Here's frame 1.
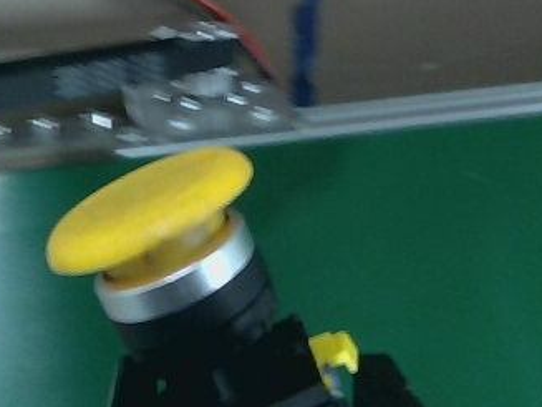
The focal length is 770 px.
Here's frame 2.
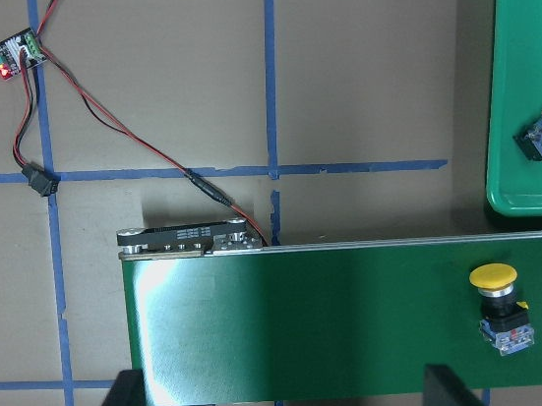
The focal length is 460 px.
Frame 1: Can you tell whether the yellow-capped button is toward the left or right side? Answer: Left
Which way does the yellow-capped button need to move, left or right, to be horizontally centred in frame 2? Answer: Left
